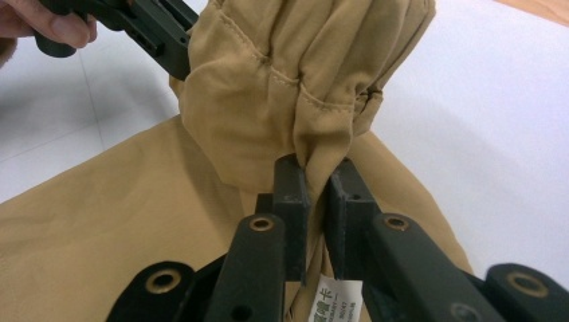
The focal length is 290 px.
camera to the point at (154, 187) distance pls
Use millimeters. Roughly 197 mm from the viewpoint.
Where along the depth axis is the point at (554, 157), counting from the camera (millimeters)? Roughly 180 mm from the viewpoint.
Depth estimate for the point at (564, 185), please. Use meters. Depth: 0.167 m.
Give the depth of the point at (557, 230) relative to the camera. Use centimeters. That's 15.1 cm.
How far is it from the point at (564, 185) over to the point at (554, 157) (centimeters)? About 2.2 cm.
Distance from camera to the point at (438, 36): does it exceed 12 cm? Yes.
